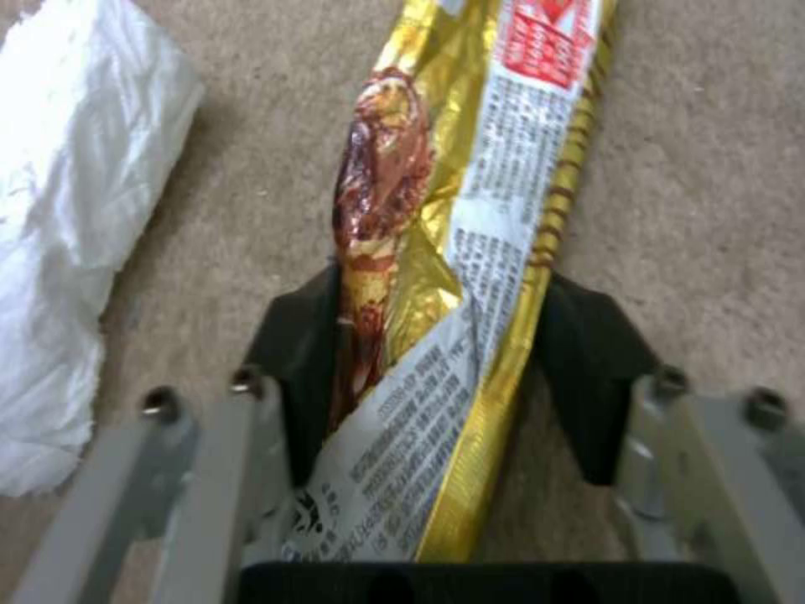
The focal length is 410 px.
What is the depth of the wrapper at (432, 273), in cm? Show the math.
Physical size ≈ 6.2 cm
Opposite edges: (336, 249), (542, 302)
Apparent size = √((542 − 336)² + (302 − 249)²) = 213 px
Depth = focal length × physical size ÷ apparent size = 410 × 6.2 ÷ 213 = 11.9 cm
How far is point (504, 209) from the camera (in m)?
0.123
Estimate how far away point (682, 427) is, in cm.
7.2
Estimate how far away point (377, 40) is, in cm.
16.1
